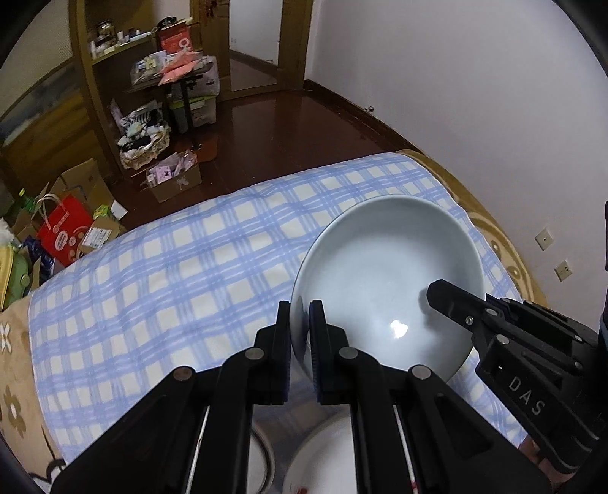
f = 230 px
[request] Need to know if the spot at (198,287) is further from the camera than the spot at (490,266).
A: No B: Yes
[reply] A
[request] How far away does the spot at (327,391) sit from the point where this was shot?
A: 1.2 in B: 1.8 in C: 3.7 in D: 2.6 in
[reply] D
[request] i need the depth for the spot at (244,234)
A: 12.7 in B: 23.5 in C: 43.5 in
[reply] A
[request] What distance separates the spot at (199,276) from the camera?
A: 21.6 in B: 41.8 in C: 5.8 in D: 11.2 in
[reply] D
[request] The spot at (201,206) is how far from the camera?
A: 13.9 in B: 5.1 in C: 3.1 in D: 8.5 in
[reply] A
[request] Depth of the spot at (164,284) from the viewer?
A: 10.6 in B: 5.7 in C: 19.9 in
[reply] A
